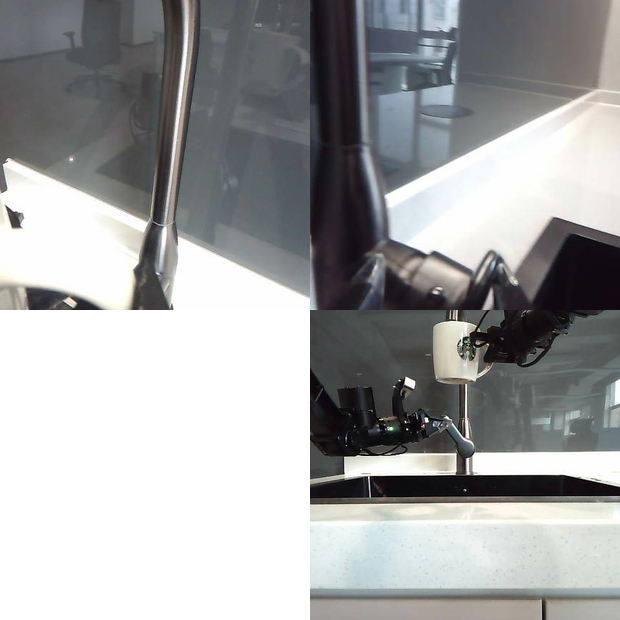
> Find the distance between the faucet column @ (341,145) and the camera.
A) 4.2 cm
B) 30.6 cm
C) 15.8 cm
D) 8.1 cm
C) 15.8 cm
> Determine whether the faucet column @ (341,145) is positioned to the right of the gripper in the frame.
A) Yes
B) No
B) No
